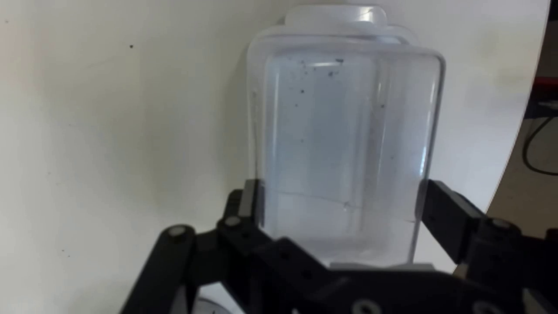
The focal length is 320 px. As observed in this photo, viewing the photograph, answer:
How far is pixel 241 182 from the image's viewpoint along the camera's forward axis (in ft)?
0.737

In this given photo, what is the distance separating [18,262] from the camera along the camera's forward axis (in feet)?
0.781

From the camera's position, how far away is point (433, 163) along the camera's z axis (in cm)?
22.4

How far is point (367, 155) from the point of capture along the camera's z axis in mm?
207

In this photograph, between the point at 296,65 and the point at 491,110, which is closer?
the point at 296,65

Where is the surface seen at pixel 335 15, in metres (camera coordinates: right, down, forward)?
(0.033, -0.085, 0.191)

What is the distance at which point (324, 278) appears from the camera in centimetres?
8.4

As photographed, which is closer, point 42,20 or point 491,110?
point 42,20

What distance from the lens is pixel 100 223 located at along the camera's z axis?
9.10 inches

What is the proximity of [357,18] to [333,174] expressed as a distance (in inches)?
3.84

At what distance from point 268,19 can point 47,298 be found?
265 mm

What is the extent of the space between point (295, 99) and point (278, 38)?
37 mm

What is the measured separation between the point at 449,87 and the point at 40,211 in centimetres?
29.3

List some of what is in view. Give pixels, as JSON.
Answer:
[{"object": "clear cover", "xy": [348, 139]}]

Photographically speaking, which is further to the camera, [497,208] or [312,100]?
[497,208]

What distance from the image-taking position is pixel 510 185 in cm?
110.9

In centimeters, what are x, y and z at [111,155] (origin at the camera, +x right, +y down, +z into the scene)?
(-11.4, -0.2, 21.7)

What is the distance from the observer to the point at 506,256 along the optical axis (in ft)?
0.306
